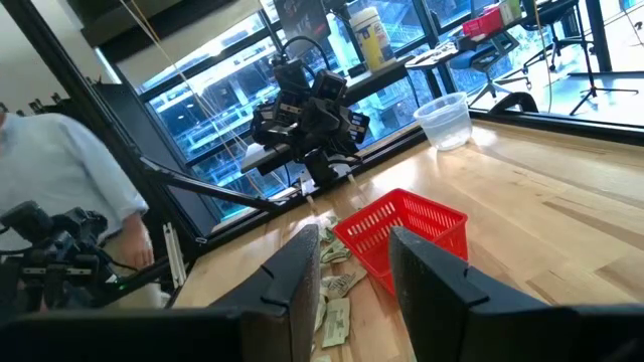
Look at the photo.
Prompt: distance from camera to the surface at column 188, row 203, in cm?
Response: Approx. 84.5 cm.

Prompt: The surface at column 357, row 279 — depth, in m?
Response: Approx. 0.414 m.

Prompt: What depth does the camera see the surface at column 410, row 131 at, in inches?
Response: Approx. 31.6 in.

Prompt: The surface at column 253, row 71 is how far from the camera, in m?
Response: Approx. 2.332 m.

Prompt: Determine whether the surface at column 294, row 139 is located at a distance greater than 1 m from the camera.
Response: No.

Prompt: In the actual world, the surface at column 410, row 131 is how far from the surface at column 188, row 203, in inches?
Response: Approx. 23.3 in.

